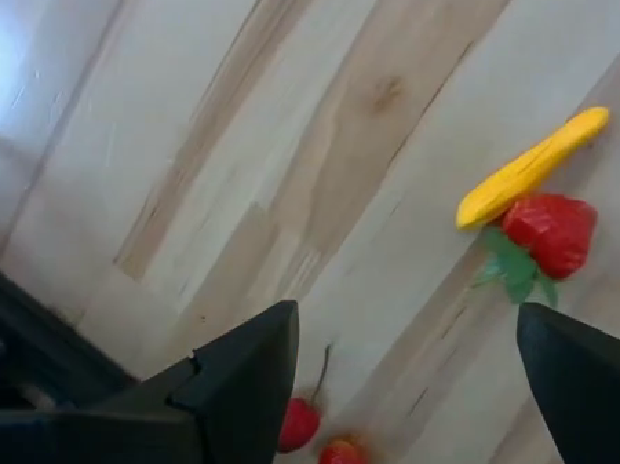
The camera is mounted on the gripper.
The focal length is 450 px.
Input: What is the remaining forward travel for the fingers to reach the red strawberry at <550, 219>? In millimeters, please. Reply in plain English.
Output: The axial distance from the jaws to the red strawberry at <550, 219> is 53mm.
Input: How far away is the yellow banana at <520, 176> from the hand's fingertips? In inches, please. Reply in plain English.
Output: Measured from the fingertips, the yellow banana at <520, 176> is 3.3in away.
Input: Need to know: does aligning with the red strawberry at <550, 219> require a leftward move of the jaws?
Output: No.
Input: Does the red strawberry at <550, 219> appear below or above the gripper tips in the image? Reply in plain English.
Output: The red strawberry at <550, 219> appears above the gripper tips in the image.
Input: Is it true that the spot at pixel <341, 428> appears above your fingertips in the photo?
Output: No.
